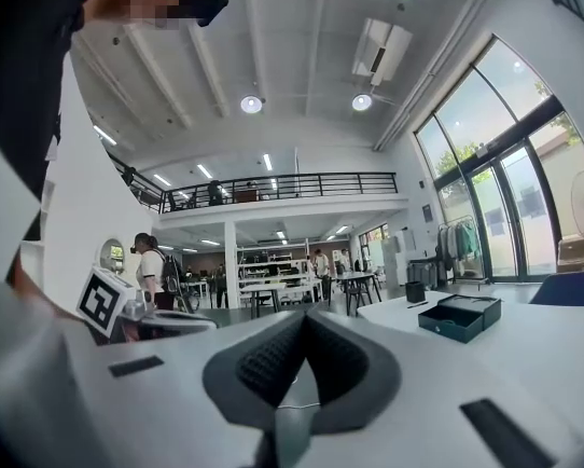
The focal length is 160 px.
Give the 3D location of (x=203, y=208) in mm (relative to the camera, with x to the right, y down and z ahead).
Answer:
(-2573, -715, 4397)

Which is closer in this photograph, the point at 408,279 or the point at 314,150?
the point at 408,279

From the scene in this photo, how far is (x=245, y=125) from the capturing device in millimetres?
5100

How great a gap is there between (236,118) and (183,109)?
1.934m

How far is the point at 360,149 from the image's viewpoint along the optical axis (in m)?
5.087

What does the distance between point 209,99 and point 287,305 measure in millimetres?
6849

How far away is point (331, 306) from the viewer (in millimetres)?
3524

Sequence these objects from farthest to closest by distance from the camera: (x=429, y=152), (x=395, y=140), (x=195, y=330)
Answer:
(x=395, y=140), (x=429, y=152), (x=195, y=330)

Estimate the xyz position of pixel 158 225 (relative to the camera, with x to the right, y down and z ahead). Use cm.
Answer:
(-424.3, -23.0, 445.1)

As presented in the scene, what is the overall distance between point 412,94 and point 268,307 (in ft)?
22.064

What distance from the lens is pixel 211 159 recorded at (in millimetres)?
6281

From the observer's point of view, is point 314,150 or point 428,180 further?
point 314,150

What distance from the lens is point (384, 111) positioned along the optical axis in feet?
14.245

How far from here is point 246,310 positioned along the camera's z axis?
388.3 cm

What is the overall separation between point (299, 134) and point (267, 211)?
10.170 feet

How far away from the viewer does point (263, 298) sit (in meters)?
4.936

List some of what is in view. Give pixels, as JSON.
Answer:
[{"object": "box", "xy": [459, 314]}]

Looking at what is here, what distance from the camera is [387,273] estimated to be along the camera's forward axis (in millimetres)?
5084
